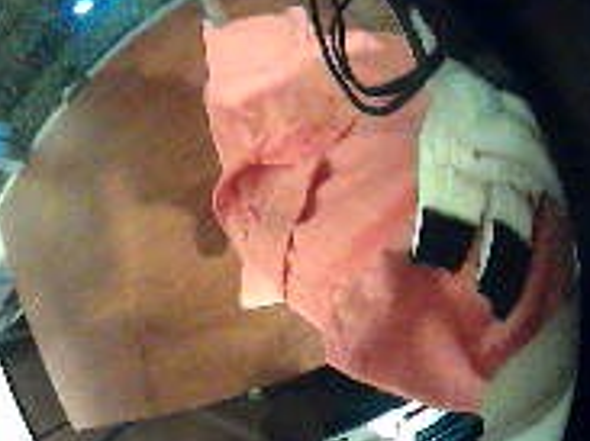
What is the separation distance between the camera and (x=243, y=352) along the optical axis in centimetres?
26.3

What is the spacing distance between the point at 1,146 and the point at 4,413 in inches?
41.04

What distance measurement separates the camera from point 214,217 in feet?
0.968

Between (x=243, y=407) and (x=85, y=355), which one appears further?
(x=243, y=407)

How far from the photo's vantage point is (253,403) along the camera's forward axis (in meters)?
0.888

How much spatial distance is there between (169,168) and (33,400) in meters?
2.413

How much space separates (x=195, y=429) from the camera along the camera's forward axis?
33.05 inches

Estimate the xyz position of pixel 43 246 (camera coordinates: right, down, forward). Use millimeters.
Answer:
(-442, 9, 284)

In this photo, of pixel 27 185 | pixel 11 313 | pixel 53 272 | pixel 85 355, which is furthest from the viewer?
pixel 11 313

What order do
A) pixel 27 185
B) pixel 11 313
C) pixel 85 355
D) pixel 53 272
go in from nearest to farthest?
pixel 85 355
pixel 53 272
pixel 27 185
pixel 11 313

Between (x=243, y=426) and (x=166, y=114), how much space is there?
1.211 m

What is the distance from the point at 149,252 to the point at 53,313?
256 mm

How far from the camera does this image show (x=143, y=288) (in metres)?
0.274

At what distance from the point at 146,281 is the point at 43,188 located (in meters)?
0.318

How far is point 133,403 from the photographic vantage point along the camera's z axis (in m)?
0.234

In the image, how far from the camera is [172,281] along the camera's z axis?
0.277m

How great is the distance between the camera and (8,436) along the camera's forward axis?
0.151 metres

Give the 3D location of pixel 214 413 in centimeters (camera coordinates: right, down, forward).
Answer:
(-28.1, 88.8, 86.6)

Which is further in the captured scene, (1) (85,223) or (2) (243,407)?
(2) (243,407)

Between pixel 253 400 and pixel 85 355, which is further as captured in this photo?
pixel 253 400

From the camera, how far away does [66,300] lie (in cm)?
26.4

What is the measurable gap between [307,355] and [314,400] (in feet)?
2.818

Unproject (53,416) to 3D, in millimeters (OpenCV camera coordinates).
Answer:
(-1695, 1475, 746)
